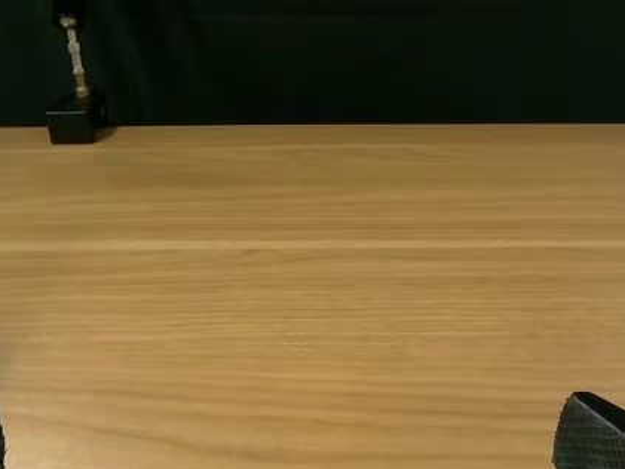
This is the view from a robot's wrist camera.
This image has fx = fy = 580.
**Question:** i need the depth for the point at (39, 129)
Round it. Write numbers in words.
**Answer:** Twenty-four inches.

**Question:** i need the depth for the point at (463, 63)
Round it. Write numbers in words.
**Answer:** Twenty-seven inches.

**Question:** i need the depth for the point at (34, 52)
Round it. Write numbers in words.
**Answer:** Twenty-six inches.

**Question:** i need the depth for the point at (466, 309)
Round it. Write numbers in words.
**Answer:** Fourteen inches.

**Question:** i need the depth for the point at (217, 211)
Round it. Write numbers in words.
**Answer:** Eighteen inches.

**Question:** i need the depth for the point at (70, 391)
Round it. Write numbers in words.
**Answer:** Twelve inches.

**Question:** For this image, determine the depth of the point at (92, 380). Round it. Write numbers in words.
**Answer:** Twelve inches.

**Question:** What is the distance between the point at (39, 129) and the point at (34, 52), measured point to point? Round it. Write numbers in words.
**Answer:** Five inches.

